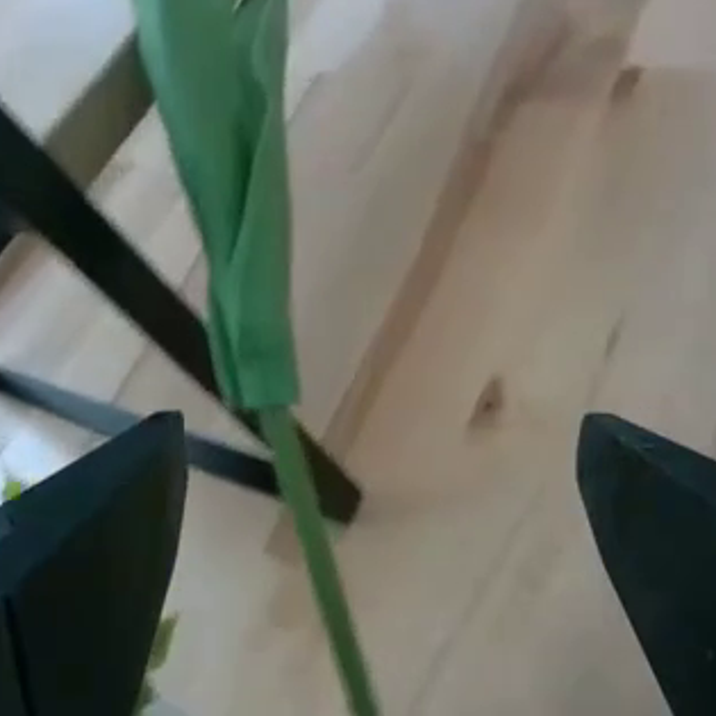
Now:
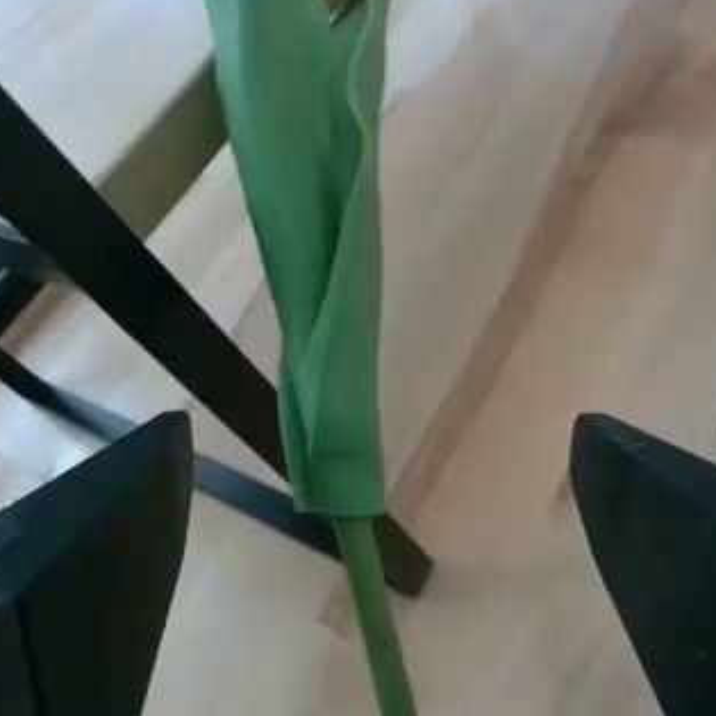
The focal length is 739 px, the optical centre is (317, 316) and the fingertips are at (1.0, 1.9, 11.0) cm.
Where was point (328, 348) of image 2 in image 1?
[246, 267]
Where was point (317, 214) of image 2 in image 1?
[232, 163]
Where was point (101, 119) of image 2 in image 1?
[40, 88]
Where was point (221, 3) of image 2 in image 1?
out of view
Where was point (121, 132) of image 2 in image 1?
[60, 99]
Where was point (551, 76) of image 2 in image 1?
[457, 52]
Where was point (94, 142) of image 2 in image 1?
[36, 108]
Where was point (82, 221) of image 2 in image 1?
[35, 176]
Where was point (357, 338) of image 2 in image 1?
[270, 255]
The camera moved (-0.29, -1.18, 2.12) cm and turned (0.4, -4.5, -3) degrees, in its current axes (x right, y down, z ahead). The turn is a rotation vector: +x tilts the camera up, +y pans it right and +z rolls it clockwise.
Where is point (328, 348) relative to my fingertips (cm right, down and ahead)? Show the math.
Same point in image 1: (246, 267)
Lens distortion: small
With the camera's turn undone = (246, 267) rotated by (-0.4, 4.5, 3) degrees = (307, 270)
Disparity in y = 270 - 348 = -78 px
Pixels from centre = 270 - 316 = -46 px
Depth = (focal length * move down - pixels from centre * move ahead) / disparity = (739 * (-1.18) - (-46) * 2.12) / (-78) = (-872.02 - (-97.52)) / (-78) = -774.5 / (-78) = 9.9 cm
Right of the camera = (x - centre x) * depth / focal length = (328 - 317) * 9.9 / 739 = 0.1 cm
Down from the camera = (y - centre y) * depth / focal length = (348 - 316) * 9.9 / 739 = 0.4 cm
Offset = (right, down, depth) - fingertips = (0.1, 0.4, 9.9) - (1.0, 1.9, 11.0) = (-0.9, -1.5, -1.1) cm
Between the fingers? maybe
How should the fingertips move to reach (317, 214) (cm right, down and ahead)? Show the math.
Same point in image 1: (232, 163)
Lens distortion: small
With the camera's turn undone = (232, 163) rotated by (-0.4, 4.5, 3) degrees = (298, 167)
Disparity in y = 167 - 214 = -47 px
Pixels from centre = 167 - 316 = -149 px
Depth = (focal length * move down - pixels from centre * move ahead) / disparity = (739 * (-1.18) - (-149) * 2.12) / (-47) = (-872.02 - (-315.88)) / (-47) = -556.14 / (-47) = 11.8 cm
Right of the camera = (x - centre x) * depth / focal length = (317 - 317) * 11.8 / 739 = 0.0 cm
Down from the camera = (y - centre y) * depth / focal length = (214 - 316) * 11.8 / 739 = -1.6 cm
Offset = (right, down, depth) - fingertips = (0.0, -1.6, 11.8) - (1.0, 1.9, 11.0) = (-1.0, -3.5, 0.8) cm
Between the fingers? no
